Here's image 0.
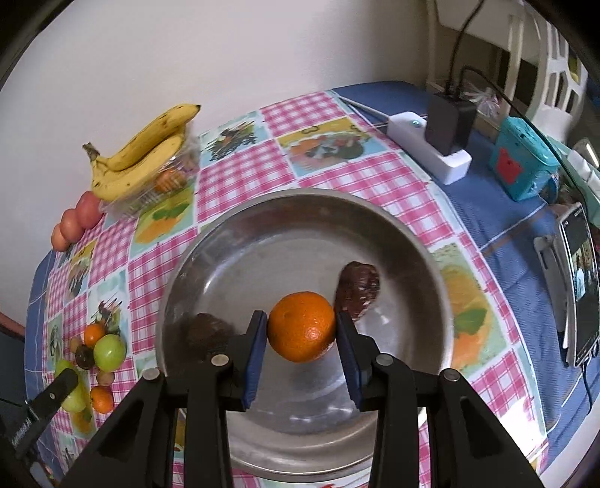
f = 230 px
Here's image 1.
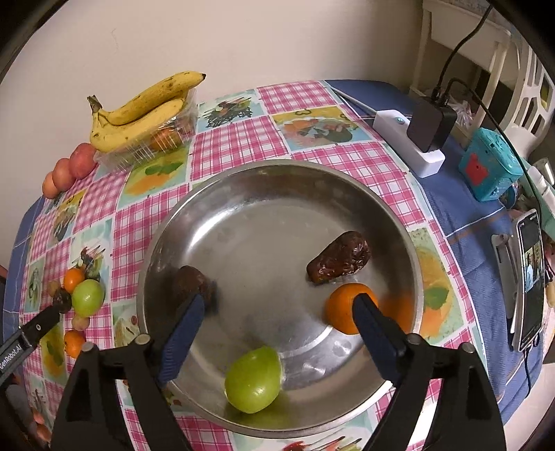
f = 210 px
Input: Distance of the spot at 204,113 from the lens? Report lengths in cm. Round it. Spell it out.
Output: Thirty-three centimetres.
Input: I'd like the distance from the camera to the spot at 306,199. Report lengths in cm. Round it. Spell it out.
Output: Twenty centimetres.
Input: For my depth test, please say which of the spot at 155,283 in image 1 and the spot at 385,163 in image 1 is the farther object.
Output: The spot at 385,163 in image 1.
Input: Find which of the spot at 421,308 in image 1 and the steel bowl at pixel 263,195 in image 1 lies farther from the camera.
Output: The steel bowl at pixel 263,195 in image 1.
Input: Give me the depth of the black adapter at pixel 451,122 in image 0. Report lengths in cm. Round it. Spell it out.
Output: Sixteen centimetres.
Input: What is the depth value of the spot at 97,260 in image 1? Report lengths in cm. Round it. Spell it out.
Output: Twenty-one centimetres.
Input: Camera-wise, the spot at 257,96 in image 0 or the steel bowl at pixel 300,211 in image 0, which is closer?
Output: The steel bowl at pixel 300,211 in image 0.
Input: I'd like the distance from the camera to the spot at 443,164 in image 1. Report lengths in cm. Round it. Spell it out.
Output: Twenty-three centimetres.
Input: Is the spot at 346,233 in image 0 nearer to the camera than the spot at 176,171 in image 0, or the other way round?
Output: The spot at 346,233 in image 0.
